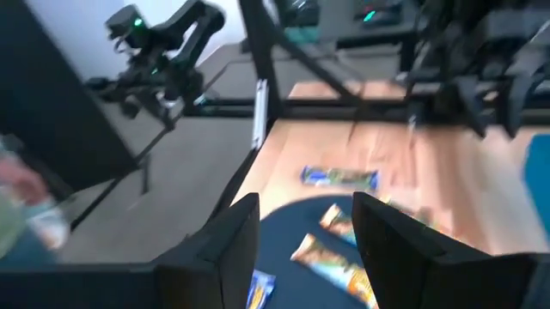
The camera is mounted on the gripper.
**Estimate how far pixel x=243, y=172 lies from pixel x=215, y=253 in the physical scene. (Unit: inches)**
20.8

**What's the depth to pixel x=467, y=17 (inches)?**
14.6

**distance camera pixel x=60, y=104
(Unit: inches)**
66.4

**what is distance of pixel x=215, y=253 to the camera
(Unit: inches)**
2.4

**What's the distance to pixel x=281, y=126 from the camera position (inches)?**
27.1

**Distance of pixel x=60, y=104 relative to pixel x=467, y=17 (inches)?**
81.4

